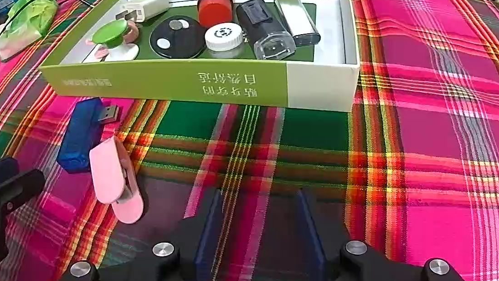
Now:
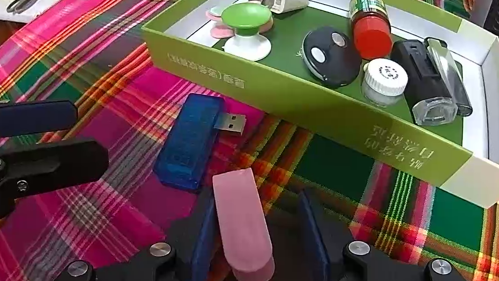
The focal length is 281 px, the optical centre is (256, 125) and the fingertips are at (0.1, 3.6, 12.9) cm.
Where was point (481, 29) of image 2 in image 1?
out of view
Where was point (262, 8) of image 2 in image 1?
[123, 22]
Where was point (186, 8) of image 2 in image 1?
[72, 42]
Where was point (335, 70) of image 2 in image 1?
[180, 49]
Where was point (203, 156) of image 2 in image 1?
[87, 141]
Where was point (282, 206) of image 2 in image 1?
[150, 160]
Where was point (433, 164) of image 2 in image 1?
[262, 86]
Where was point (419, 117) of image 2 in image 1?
[259, 57]
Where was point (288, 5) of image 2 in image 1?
[148, 12]
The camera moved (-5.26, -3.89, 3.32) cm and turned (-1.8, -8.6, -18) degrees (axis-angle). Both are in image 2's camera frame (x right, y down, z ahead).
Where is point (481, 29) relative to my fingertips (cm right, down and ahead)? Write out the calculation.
Same point in image 1: out of view, so can't triangulate
Depth by eye ≈ 16.5 cm
Right of the camera ≈ 18.5 cm
Down from the camera ≈ -7.8 cm
Offset = (right, down, depth) - fingertips = (18.5, -7.8, 16.5) - (0.1, 3.6, 12.9) = (18.4, -11.4, 3.6) cm
Is that point where the fingertips would close? no
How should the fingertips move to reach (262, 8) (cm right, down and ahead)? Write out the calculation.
Same point in image 1: (123, 22)
Lens distortion: too large to triangulate
Depth by eye ≈ 17.7 cm
Right of the camera ≈ 0.4 cm
Down from the camera ≈ -7.8 cm
Offset = (right, down, depth) - fingertips = (0.4, -7.8, 17.7) - (0.1, 3.6, 12.9) = (0.3, -11.4, 4.8) cm
Is that point where the fingertips would close? no
